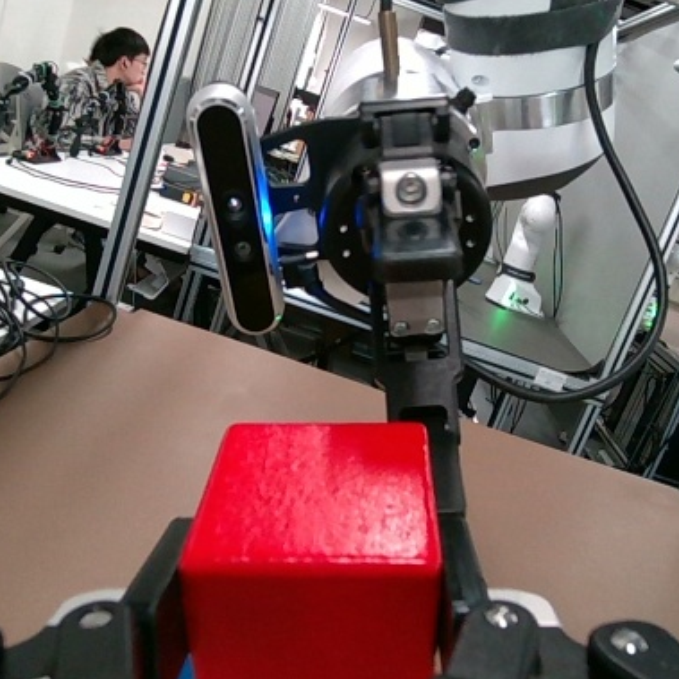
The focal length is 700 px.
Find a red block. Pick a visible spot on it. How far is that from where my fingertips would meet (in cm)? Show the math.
Where the fingertips would meet: pixel (316, 555), depth ≈ 16.4 cm
Red block: pixel (312, 554), depth ≈ 12.9 cm
Ahead = object depth − fingertip depth = 12.9 − 16.4 = -3.5 cm
Right of the fingertips ≈ 0.1 cm
Down from the fingertips ≈ -1.4 cm
Straight-line distance = √(ahead² + right² + down²) = √((-3.5)² + 0.1² + (-1.4)²) = 3.8 cm
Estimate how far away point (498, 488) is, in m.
1.04
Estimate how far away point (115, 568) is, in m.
0.61
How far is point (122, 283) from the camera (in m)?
1.20
